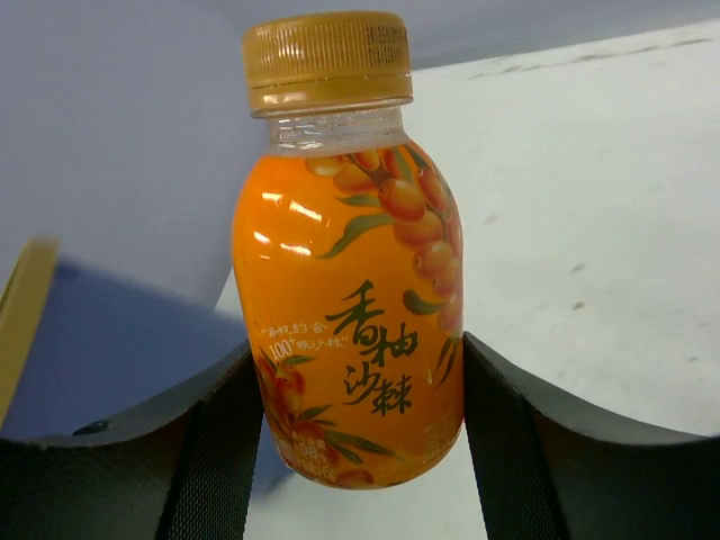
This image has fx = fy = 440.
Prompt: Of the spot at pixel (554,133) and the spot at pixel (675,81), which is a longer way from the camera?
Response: spot at pixel (554,133)

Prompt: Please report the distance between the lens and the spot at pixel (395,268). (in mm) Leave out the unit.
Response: 98

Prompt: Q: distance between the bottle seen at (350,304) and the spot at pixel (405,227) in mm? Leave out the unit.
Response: 21

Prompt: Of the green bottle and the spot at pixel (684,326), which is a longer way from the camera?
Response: not in view

